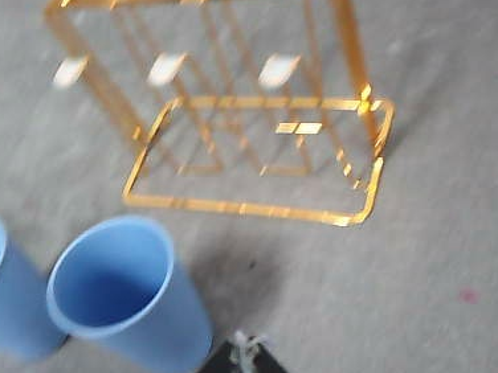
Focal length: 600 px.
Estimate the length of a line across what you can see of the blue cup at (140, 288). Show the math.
Actual size ≈ 7.8 cm
Edge pixels: (112, 350), (166, 232)
Apparent size = √((166 - 112)² + (350 - 232)²) = 130 px
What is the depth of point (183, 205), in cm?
51.7
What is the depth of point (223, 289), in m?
0.460
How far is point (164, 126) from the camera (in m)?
0.583
